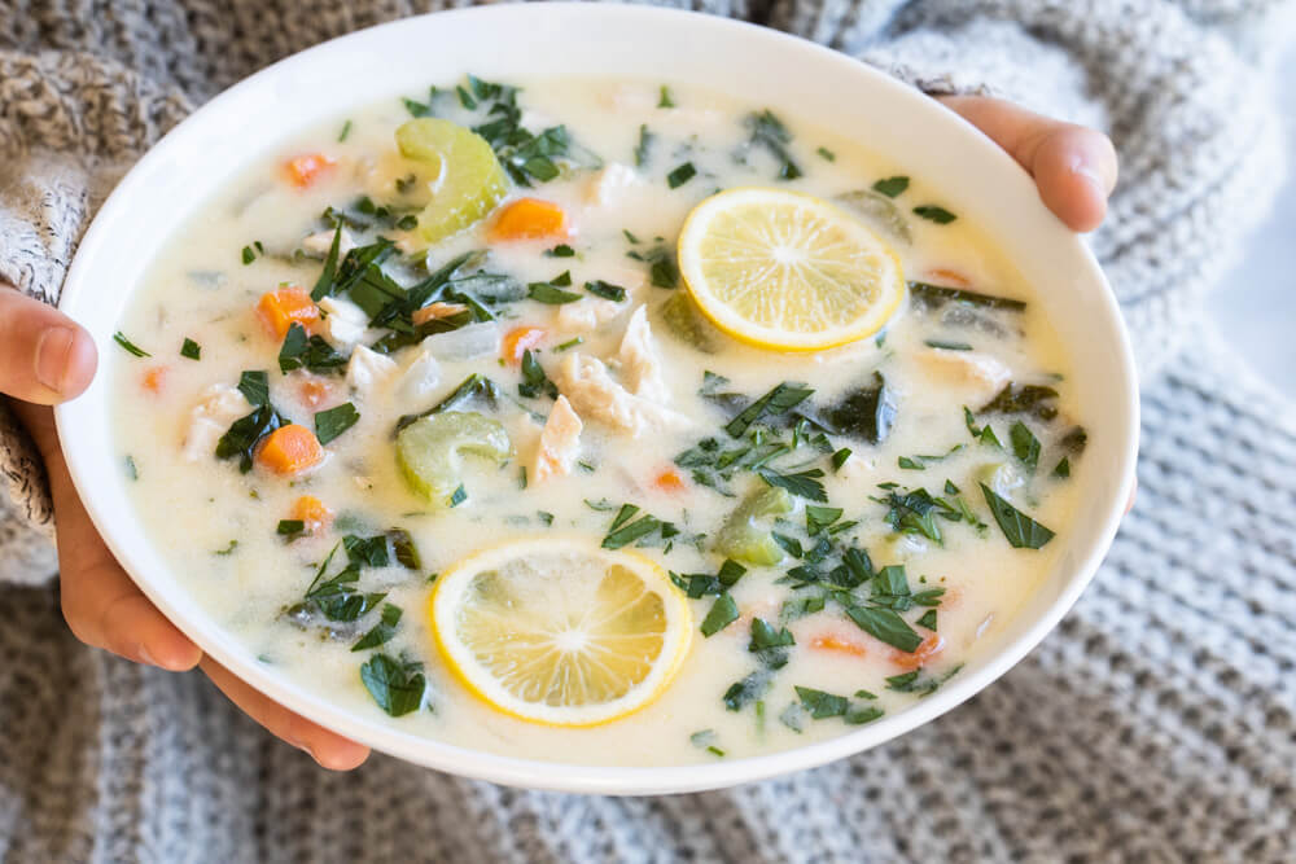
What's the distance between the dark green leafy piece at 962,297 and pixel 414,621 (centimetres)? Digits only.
15.3
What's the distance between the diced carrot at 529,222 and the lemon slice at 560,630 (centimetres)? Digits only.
11.6
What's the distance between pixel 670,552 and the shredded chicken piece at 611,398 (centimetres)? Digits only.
4.0
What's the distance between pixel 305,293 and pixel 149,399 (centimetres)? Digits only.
4.5
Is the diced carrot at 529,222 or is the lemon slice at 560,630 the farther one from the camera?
diced carrot
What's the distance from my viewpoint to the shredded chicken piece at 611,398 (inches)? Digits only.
16.8
